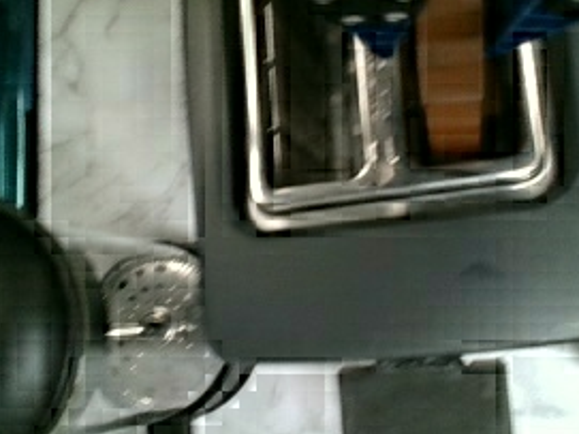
> Guess how far point (x=317, y=43) is from the lens.
Point (x=317, y=43) is at a depth of 30.6 centimeters.
> Which is the closer of the two, point (x=24, y=199) or point (x=45, y=375)?
Between point (x=24, y=199) and point (x=45, y=375), the one that comes first in depth is point (x=45, y=375).
> Distance from camera to point (x=537, y=217): does it exceed 8 centimeters? Reply YES or NO.
YES
> Can you tell how far point (x=58, y=255) is from the camera?
Measured from the camera, point (x=58, y=255) is 22.9 centimeters away.
> Along the viewing direction, how far away is point (x=97, y=28)?
Along the camera's viewing axis, point (x=97, y=28) is 46.8 centimeters out.
> Point (x=537, y=217) and point (x=24, y=199): distance?
A straight line from point (x=537, y=217) to point (x=24, y=199) would be 37.7 centimeters long.
> For this image, determine the depth of point (x=327, y=223).
The camera sees point (x=327, y=223) at a depth of 21.1 centimeters.
